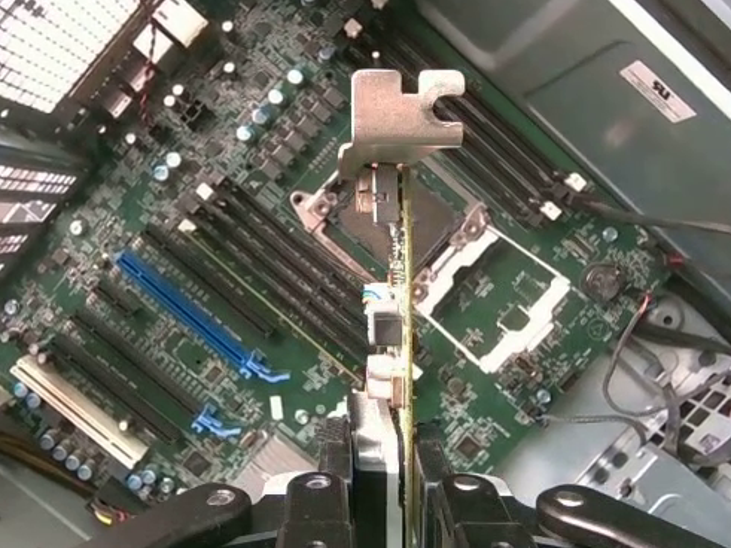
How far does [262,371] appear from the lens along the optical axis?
323 mm

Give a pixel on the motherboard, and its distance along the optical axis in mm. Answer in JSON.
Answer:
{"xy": [230, 183], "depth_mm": 313}

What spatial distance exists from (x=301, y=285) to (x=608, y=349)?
0.183 m

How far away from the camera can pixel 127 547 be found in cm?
8.6

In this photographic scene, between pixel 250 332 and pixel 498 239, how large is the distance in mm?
149

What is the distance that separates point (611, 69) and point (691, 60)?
0.175 feet

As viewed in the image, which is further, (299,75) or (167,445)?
(167,445)

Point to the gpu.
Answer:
(404, 288)

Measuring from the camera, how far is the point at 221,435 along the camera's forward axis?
322 mm

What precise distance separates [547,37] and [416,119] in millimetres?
162

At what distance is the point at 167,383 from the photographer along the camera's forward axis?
12.95 inches

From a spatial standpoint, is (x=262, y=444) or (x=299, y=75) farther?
(x=262, y=444)

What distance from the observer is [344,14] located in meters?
0.315

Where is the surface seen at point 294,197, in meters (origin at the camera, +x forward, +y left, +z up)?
(0.323, 0.040, 0.042)

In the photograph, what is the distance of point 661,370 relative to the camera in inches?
14.42

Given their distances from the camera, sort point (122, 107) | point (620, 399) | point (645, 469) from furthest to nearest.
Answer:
point (620, 399), point (122, 107), point (645, 469)

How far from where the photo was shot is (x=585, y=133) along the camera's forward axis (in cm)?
30.0

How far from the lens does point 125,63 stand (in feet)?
0.970

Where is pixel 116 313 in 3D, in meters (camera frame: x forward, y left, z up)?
(0.324, 0.140, -0.022)

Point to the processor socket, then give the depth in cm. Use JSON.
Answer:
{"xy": [505, 288], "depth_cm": 33.8}
